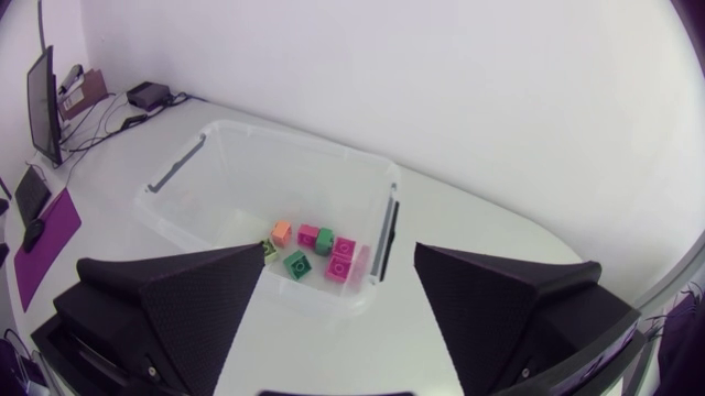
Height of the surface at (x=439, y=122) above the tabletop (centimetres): 13.2
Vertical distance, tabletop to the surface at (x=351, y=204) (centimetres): 9.7
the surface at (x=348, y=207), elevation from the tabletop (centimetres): 9.0
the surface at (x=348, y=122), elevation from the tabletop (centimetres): 5.9
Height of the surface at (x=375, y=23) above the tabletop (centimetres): 30.0
